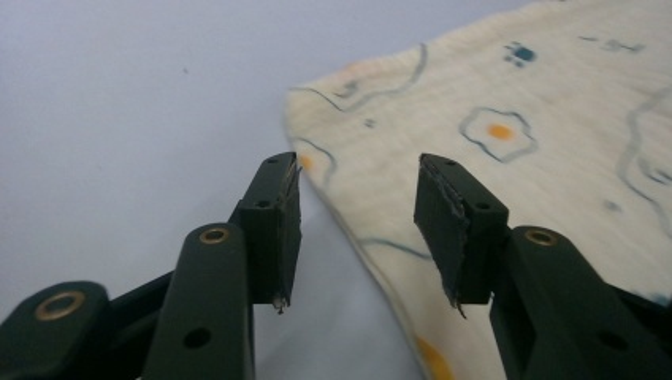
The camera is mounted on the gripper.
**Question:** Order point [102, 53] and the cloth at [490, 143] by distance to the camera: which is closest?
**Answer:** the cloth at [490, 143]

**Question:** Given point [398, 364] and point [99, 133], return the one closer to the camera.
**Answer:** point [398, 364]

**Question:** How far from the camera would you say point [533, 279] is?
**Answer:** around 6.0 cm

